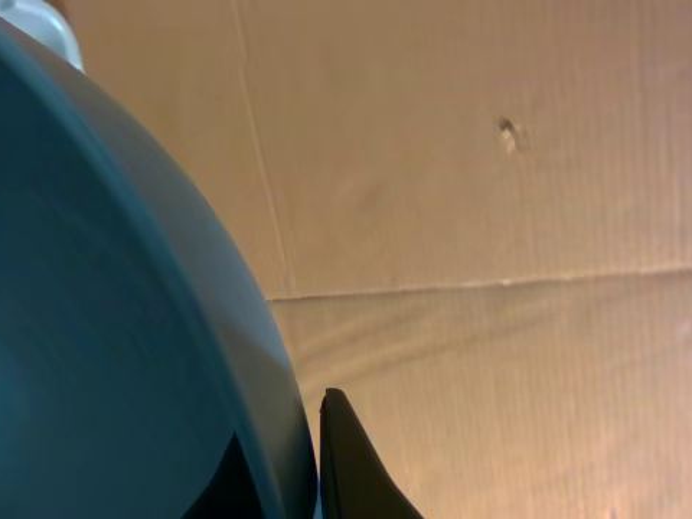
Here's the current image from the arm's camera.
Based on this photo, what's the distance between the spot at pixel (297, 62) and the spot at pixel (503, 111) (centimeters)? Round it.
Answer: 16 centimeters or so.
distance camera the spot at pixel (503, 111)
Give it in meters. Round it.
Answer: That's 0.34 meters.
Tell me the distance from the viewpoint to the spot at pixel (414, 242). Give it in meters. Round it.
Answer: 0.38 meters or so.
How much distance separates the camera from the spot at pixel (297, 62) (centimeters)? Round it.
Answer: Somewhere near 37 centimeters.
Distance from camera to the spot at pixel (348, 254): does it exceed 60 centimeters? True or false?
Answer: False
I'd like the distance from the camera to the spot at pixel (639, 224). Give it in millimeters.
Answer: About 335 millimeters.
